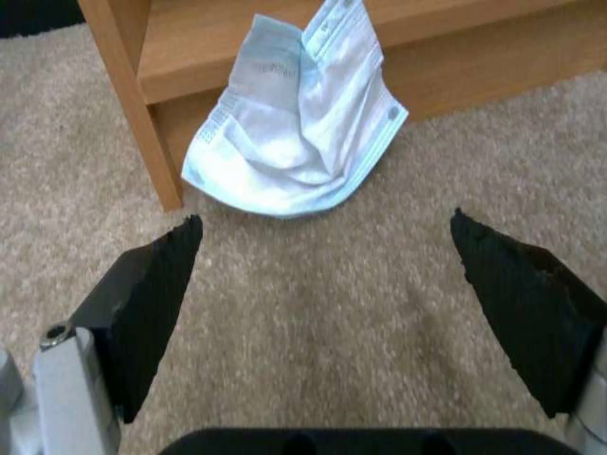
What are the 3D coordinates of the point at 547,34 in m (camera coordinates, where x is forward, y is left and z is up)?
(0.238, -0.189, 0.114)

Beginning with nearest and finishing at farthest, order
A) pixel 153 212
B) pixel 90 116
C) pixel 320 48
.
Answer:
pixel 320 48
pixel 153 212
pixel 90 116

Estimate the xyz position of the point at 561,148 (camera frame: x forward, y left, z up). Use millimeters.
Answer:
(227, -191, 45)

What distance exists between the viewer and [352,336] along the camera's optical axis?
0.16 meters

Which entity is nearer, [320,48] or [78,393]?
[78,393]

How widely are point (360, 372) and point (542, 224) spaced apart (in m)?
0.14

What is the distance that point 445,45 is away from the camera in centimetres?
22.1

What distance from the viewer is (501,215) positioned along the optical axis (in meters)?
0.20

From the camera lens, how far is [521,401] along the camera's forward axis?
14.1cm

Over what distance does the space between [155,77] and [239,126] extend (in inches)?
1.96

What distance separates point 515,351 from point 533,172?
16.9 cm

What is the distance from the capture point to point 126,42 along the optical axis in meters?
0.16

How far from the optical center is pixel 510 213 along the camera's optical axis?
198 mm

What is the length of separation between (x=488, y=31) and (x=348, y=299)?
0.600ft

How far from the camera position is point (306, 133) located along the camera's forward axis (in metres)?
0.20

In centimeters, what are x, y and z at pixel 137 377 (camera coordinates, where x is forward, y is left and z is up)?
(7.9, 4.2, -2.8)

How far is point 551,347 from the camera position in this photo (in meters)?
0.08

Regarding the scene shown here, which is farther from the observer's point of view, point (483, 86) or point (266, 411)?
point (483, 86)

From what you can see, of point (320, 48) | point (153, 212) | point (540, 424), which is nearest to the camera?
point (540, 424)

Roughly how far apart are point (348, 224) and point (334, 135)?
0.144 feet

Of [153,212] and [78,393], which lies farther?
[153,212]

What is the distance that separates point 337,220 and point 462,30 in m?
0.14

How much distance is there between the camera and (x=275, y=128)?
0.641ft
